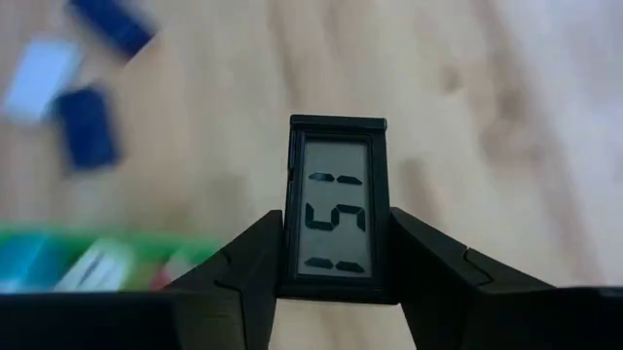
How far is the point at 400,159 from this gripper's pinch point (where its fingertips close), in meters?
0.158

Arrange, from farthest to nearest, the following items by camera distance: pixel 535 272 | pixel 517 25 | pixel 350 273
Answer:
pixel 517 25 > pixel 535 272 > pixel 350 273

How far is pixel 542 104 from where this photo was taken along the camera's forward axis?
255 millimetres

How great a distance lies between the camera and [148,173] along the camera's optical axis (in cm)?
25.5

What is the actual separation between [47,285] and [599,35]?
44.4cm

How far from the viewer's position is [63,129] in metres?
0.244

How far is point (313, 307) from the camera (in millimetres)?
241

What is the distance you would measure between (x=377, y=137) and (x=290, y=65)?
0.180 meters

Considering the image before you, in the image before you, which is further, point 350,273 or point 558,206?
point 558,206

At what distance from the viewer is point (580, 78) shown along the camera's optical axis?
25.7 centimetres

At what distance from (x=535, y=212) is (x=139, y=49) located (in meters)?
0.338

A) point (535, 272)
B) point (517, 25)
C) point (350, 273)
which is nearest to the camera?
point (350, 273)

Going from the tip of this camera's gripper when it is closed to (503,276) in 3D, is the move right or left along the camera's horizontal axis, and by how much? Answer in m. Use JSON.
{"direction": "right", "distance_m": 0.027}

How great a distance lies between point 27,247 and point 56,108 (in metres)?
0.110

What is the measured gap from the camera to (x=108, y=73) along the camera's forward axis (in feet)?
0.840

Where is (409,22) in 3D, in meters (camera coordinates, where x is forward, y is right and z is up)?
(0.265, 0.082, 0.126)

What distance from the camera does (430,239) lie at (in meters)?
0.080

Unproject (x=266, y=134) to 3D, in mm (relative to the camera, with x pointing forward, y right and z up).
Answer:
(257, -36, 31)

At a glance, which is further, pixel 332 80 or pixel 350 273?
pixel 332 80

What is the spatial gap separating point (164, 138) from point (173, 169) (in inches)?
1.05

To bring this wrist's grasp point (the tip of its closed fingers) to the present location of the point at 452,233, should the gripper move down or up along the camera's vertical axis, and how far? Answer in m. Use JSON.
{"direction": "down", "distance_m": 0.028}

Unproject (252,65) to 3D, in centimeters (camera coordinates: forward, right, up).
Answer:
(26.3, -4.8, 8.9)

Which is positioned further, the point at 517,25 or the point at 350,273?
the point at 517,25

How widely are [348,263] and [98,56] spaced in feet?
0.905

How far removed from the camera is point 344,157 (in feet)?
0.335

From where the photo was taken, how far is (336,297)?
0.286ft

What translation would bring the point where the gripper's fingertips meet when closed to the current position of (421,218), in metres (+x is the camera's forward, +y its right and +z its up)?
(0.138, 0.076, -0.016)
